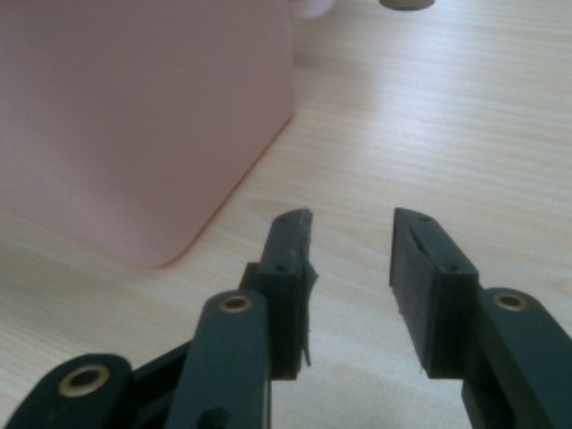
Q1. what depth is the point at (90, 297) at
Report lengths in cm. Reply in plain English.
A1. Estimated at 18.7 centimeters.

Q2. Which is closer to where the photo was taken from, the point at (462, 285) or the point at (220, 29)? Reply in plain English.
A2. Going with the point at (462, 285).

Q3. Which is more close to camera, the point at (358, 347) or the point at (122, 319)? Reply in plain English.
A3. Looks like the point at (358, 347).

Q4. How far off is the point at (122, 231) from whoever took this picture? Report lengths in cm. Reply in plain English.
A4. 16.5 centimeters or so.

Q5. What distance is the point at (369, 58) from the camera at? Report lengths in cm. Reply in plain English.
A5. Approximately 28.6 centimeters.

